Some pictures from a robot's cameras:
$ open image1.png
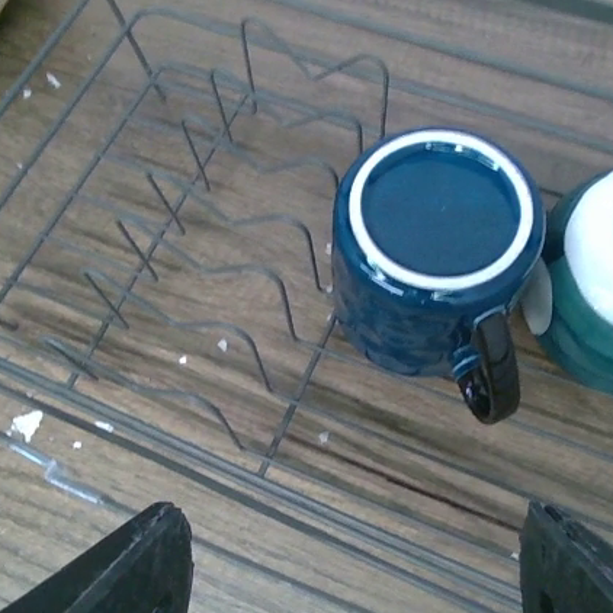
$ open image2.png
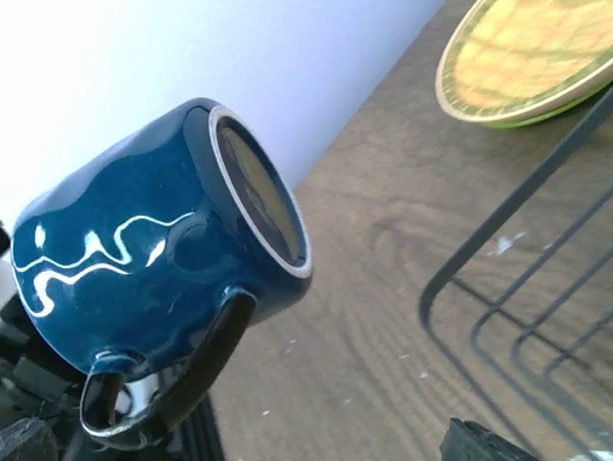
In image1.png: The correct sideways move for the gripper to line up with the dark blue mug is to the right.
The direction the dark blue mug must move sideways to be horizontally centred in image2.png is right.
